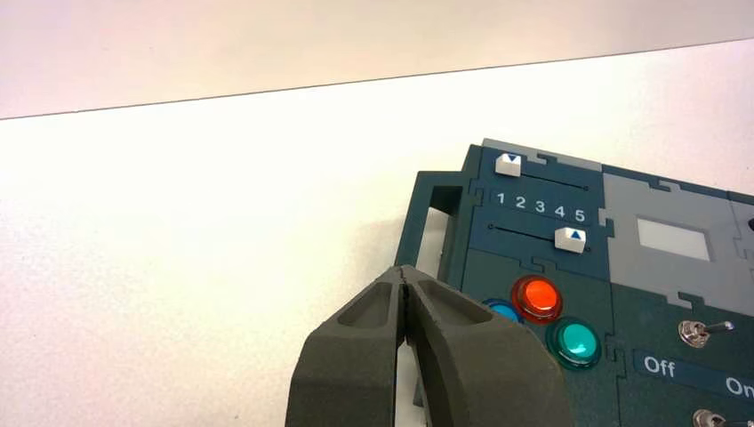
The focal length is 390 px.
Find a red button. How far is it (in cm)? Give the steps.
Position in the image: (535, 295)
Edges: (511, 299), (561, 299)
Span in the image = 561 - 511 = 50 px
Physical span ≈ 3.1 cm
Distance = focal length · physical span / span in the image = 390 · 3.1 / 50 = 24.2 cm
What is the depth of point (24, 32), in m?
0.366
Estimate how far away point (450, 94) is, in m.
0.474
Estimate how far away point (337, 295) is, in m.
0.345
